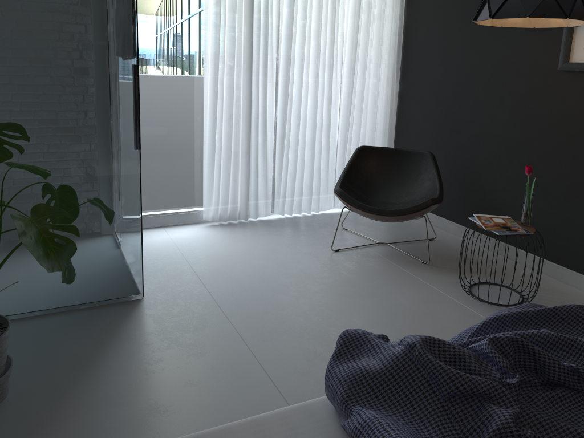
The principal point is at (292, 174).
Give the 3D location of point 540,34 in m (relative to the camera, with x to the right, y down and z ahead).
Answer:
(1.63, -0.91, 3.30)

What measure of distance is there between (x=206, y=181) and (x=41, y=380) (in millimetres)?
2150

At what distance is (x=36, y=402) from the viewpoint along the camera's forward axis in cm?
193

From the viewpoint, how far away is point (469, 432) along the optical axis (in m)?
1.06

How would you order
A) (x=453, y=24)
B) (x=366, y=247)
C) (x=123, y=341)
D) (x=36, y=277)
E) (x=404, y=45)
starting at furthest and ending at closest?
(x=404, y=45), (x=453, y=24), (x=366, y=247), (x=36, y=277), (x=123, y=341)

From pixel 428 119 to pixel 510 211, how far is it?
1.10 m

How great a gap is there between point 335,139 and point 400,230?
975 millimetres

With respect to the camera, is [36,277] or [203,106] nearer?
[36,277]

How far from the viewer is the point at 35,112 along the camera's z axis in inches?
93.7

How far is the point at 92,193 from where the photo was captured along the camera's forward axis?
2.57 m

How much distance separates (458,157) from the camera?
402cm

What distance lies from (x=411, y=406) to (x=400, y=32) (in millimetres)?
3897

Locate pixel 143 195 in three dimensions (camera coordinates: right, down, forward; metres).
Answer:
(-1.16, 0.17, 3.95)

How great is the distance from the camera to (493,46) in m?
3.65

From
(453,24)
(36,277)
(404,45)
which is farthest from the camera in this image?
(404,45)

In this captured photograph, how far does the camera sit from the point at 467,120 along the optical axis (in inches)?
154

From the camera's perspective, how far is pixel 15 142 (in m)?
2.37

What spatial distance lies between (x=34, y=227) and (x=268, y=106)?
8.99 ft

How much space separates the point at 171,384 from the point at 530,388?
4.58ft

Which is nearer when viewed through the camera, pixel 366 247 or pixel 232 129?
pixel 366 247

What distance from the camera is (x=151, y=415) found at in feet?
6.18

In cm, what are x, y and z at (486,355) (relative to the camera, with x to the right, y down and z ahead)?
(49, 45, 126)

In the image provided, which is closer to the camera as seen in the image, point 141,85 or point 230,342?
point 230,342
